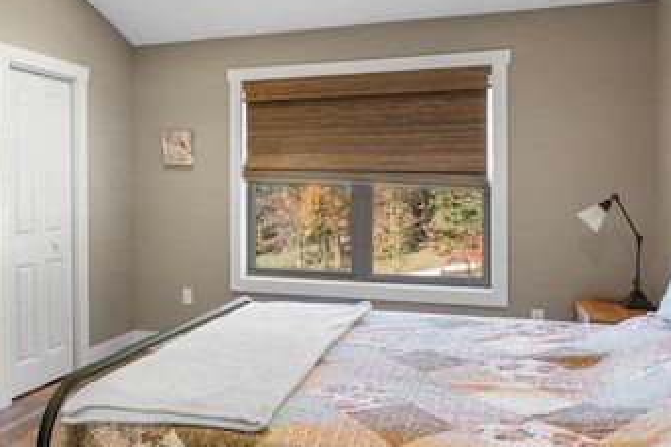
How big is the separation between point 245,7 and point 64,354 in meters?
2.72

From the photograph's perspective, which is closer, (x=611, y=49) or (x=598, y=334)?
(x=598, y=334)

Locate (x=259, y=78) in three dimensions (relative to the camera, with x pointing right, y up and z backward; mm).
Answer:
(-582, 1091, -4090)

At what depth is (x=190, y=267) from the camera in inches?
172

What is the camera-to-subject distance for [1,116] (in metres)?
3.12

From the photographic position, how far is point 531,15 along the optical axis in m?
3.66

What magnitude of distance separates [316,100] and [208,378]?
106 inches

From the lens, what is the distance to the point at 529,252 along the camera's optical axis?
12.5 feet

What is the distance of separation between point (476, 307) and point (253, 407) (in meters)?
2.68

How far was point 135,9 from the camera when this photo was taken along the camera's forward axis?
387cm

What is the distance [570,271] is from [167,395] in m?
2.92

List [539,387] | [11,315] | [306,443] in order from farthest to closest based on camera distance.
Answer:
1. [11,315]
2. [539,387]
3. [306,443]

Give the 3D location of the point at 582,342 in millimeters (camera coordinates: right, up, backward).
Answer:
(876, -418, -2153)

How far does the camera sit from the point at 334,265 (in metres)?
4.26

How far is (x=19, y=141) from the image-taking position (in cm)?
334

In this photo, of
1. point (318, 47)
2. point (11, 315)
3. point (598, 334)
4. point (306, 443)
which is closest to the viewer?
point (306, 443)

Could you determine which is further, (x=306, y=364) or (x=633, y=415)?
(x=306, y=364)

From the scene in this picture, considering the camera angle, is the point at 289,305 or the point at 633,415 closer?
the point at 633,415

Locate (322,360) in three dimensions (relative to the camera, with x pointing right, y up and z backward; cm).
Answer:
(-6, -46, -196)

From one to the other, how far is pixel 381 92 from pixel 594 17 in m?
1.39

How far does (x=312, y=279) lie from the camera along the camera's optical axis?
4.25 meters

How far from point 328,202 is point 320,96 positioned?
785 mm

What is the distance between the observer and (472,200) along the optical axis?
3981 millimetres
